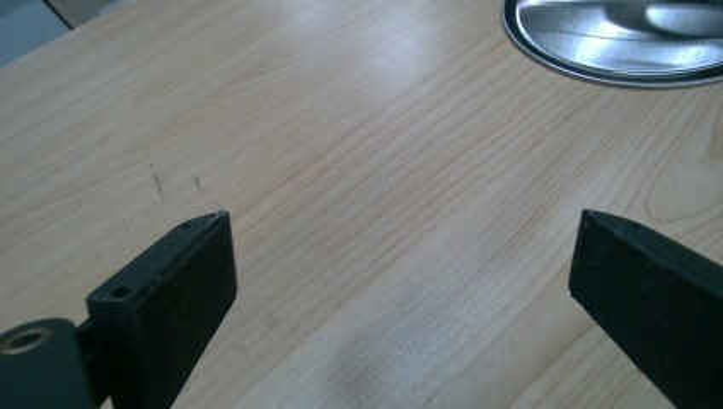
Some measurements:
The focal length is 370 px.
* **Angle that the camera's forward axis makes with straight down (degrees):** 35
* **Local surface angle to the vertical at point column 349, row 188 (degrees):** 90
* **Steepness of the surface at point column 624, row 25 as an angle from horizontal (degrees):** 6
